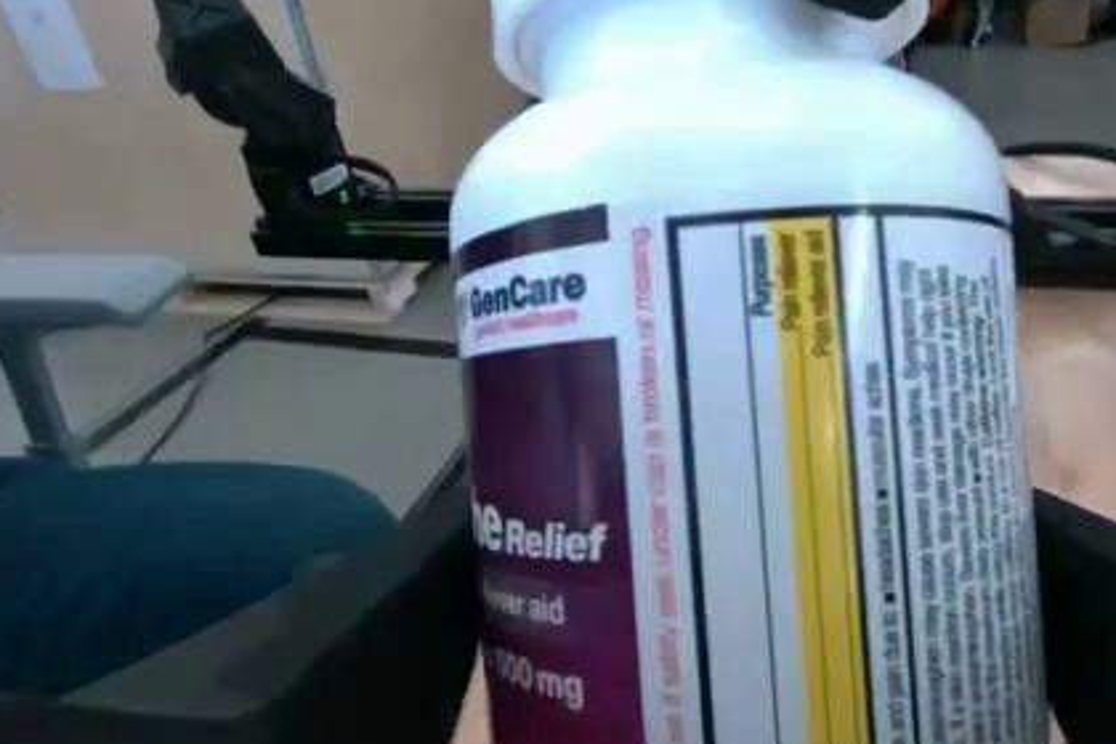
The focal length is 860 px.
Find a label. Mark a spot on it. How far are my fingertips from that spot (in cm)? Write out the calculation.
Where the fingertips would meet: pixel (740, 520), depth ≈ 10.9 cm
Label: pixel (763, 644), depth ≈ 7.7 cm
Forward = object depth - fingertip depth = 7.7 - 10.9 = -3.2 cm
Right of the fingertips ≈ -0.1 cm
Down from the fingertips ≈ 0.6 cm
Total distance = √(forward² + right² + down²) = √((-3.2)² + (-0.1)² + 0.6²) = 3.3 cm
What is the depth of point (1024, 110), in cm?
284.9
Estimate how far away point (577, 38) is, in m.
0.10
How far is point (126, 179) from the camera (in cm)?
221.6
